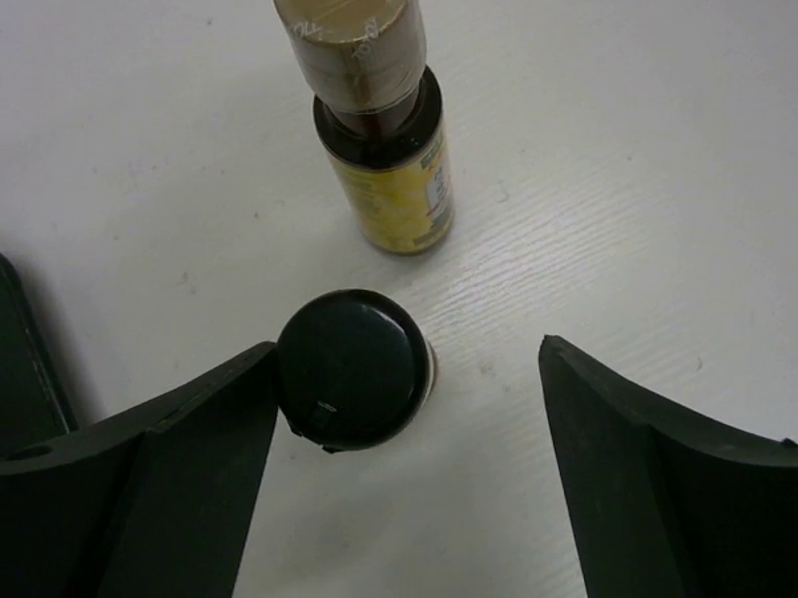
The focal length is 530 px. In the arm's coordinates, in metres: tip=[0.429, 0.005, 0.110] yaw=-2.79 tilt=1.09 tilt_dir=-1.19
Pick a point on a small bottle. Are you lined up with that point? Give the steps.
Small bottle: pixel (350, 12)
Going straight down, the gripper lands at: (410, 351)
Error right in the picture: about -0.004 m
Error up in the picture: about 0.058 m
Picture right, in the arm's axes = (cos(yaw), sin(yaw)) = (cos(-2.79), sin(-2.79)) = (-0.939, -0.344)
Picture up, in the arm's axes = (-sin(yaw), cos(yaw)) = (0.344, -0.939)
Move = error right * picture right + error up * picture up = -0.004 * (-0.939, -0.344) + 0.058 * (0.344, -0.939) = (0.024, -0.053) m
Target = tip + move = (0.429, 0.005) + (0.024, -0.053) = (0.453, -0.048) m
Distance to move = sqrt(0.024^2 + (-0.053)^2) = 0.058 m
Lined up (within 0.02 m)? 0.058 >= 0.02, so no
